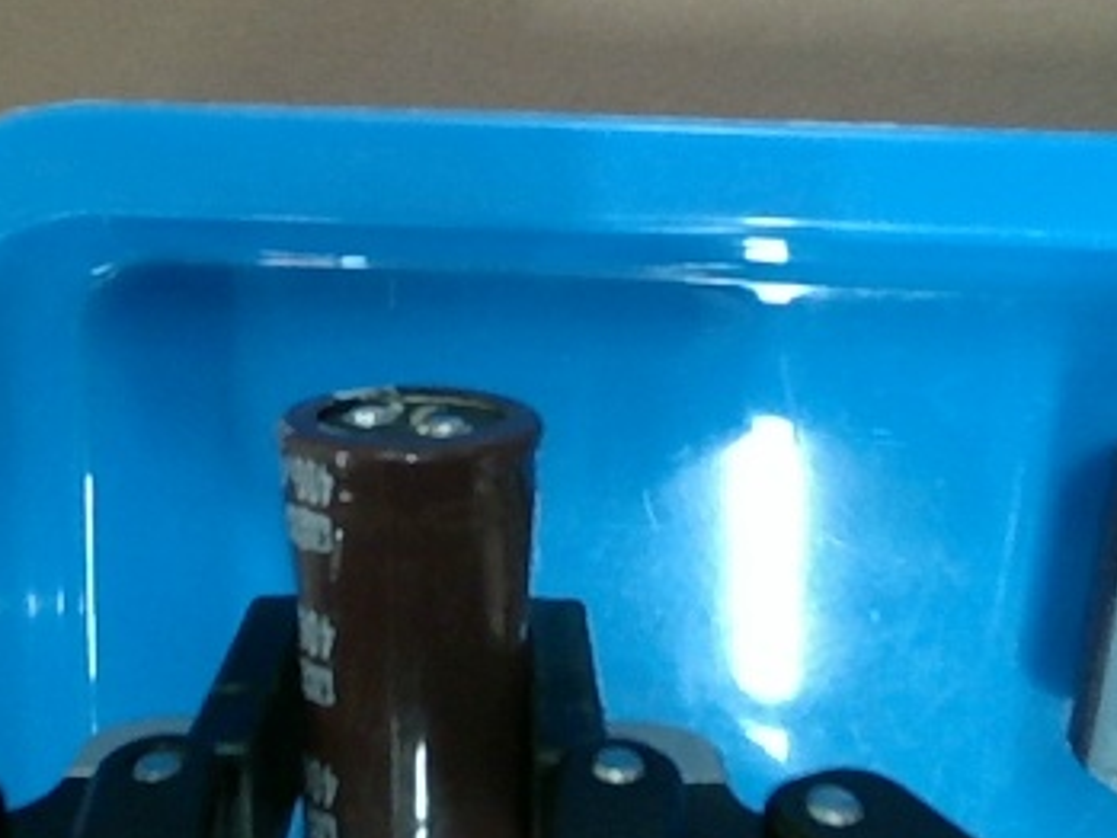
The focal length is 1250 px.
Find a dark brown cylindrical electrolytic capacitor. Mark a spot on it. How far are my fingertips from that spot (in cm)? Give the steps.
Where the fingertips would meet: at (415, 715), depth: about 16.4 cm
Dark brown cylindrical electrolytic capacitor: at (411, 670), depth: about 12.6 cm
Ahead = object depth - fingertip depth = 12.6 - 16.4 = -3.8 cm
Right of the fingertips: about 0.2 cm
Down from the fingertips: about -1.9 cm
Total distance = sqrt(ahead^2 + right^2 + down^2) = sqrt((-3.8)^2 + 0.2^2 + (-1.9)^2) = 4.3 cm
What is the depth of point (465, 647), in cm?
12.7
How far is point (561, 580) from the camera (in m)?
0.190
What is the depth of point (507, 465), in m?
0.128
